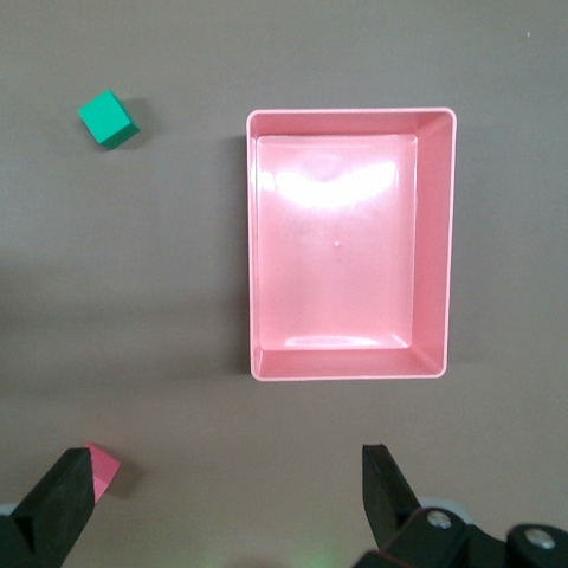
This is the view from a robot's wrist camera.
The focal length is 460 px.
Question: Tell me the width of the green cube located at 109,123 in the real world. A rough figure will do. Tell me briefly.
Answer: The green cube located at 109,123 is approximately 5 cm in width.

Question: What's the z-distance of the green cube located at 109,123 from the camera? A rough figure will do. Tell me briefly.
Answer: The camera sees the green cube located at 109,123 at a depth of 57 cm.

